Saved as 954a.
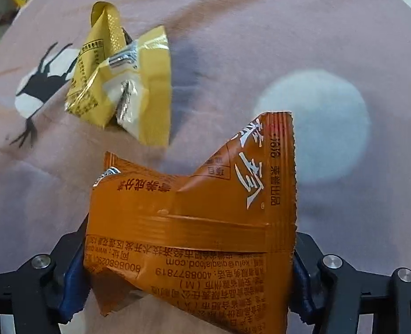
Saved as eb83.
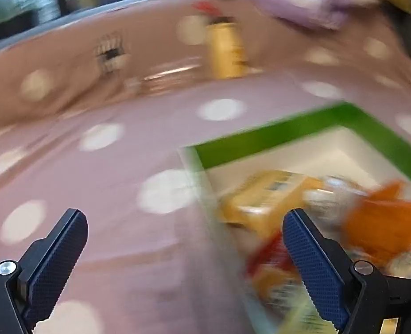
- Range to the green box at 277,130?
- 279 mm.
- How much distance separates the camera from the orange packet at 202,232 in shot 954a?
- 78 mm.
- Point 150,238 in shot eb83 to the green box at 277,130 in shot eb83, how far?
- 170 mm.
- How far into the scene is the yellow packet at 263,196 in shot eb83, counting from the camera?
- 235 mm.
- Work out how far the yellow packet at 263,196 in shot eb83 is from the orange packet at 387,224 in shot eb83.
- 113 mm.
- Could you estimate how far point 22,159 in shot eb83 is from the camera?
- 394 mm.
